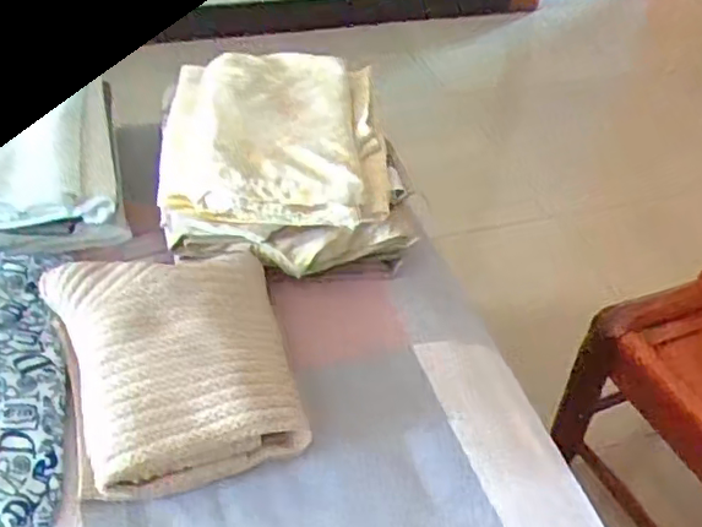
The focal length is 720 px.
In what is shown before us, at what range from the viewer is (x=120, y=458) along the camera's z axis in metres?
0.519

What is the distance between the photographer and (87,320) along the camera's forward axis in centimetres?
61.7

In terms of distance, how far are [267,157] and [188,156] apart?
0.077 metres

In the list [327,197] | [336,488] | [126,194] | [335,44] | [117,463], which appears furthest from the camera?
[335,44]

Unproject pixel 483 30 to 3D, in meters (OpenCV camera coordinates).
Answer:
(0.410, -0.722, 2.240)

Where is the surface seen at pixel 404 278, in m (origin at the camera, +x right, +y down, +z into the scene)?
(0.056, 0.016, 0.752)

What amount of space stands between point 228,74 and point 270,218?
0.218 m

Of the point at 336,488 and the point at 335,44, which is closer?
the point at 336,488

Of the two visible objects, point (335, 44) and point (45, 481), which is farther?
point (335, 44)

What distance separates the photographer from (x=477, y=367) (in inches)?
26.85

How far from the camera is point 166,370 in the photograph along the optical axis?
575 mm

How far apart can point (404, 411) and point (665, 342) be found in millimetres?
512

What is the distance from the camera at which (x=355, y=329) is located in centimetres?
70.2

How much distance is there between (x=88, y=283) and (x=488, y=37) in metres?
1.905

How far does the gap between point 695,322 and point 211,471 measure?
73.5cm

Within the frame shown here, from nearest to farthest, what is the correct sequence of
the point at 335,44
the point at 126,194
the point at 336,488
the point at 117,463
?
the point at 117,463 → the point at 336,488 → the point at 126,194 → the point at 335,44

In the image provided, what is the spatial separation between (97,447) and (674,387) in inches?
28.62

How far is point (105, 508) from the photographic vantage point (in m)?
0.546

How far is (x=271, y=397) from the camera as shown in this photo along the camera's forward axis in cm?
57.5

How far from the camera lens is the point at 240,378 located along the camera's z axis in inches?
22.88

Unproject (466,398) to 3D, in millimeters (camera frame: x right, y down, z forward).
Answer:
(104, 122, 653)

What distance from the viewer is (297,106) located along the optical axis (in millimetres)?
787

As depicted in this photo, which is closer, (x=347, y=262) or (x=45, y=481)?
(x=45, y=481)
